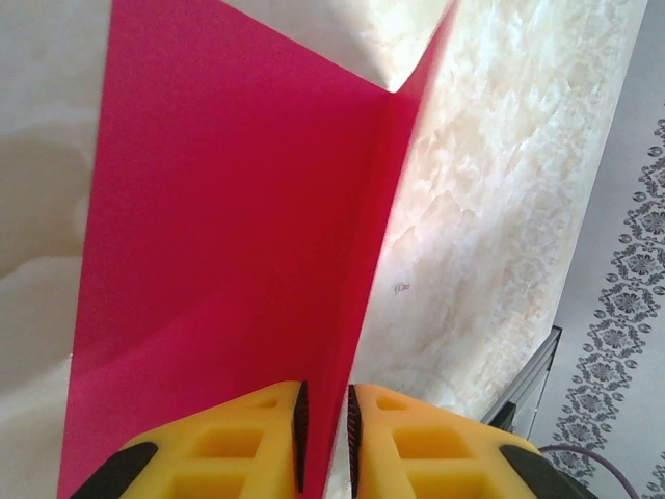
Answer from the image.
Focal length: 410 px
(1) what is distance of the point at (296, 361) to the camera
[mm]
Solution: Maybe 153 mm.
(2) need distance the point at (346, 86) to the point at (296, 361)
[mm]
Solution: Roughly 98 mm in a straight line.
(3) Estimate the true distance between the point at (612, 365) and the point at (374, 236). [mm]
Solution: ~621 mm
